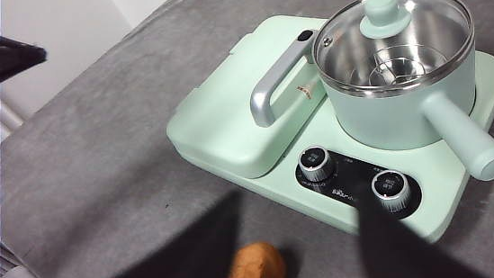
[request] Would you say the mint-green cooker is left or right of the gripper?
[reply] right
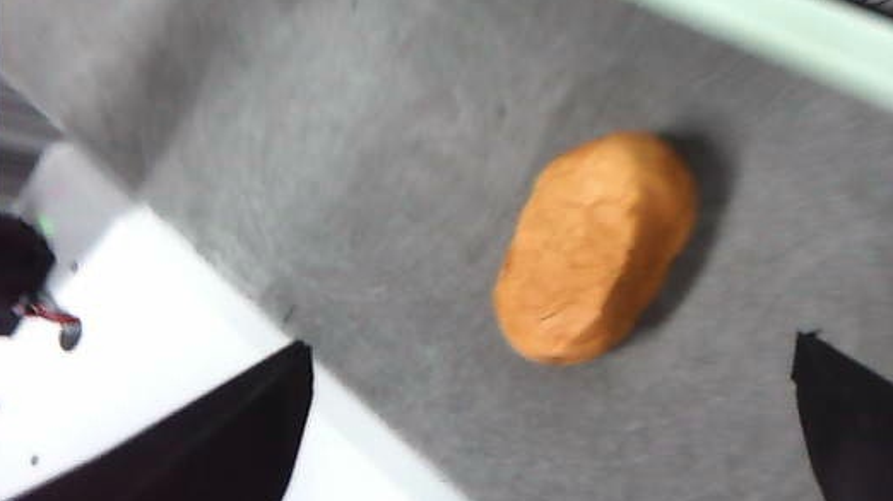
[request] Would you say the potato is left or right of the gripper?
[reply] right
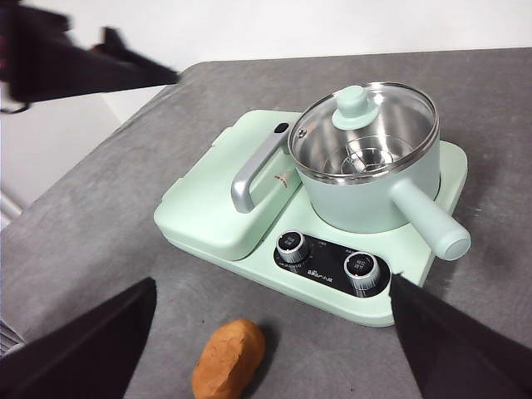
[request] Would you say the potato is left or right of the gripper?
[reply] left
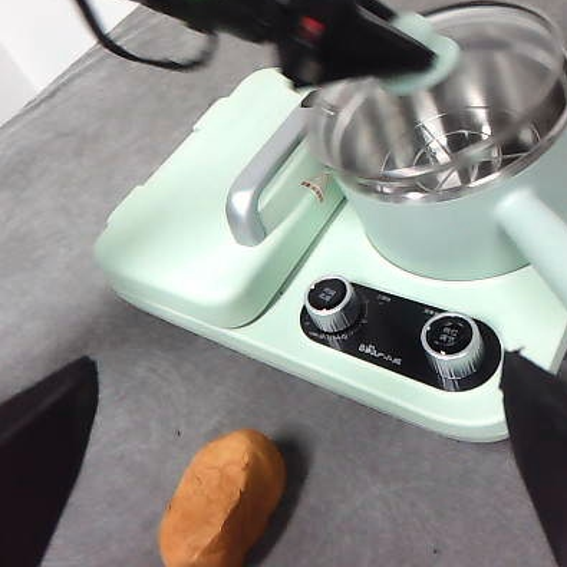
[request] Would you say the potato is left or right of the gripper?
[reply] left
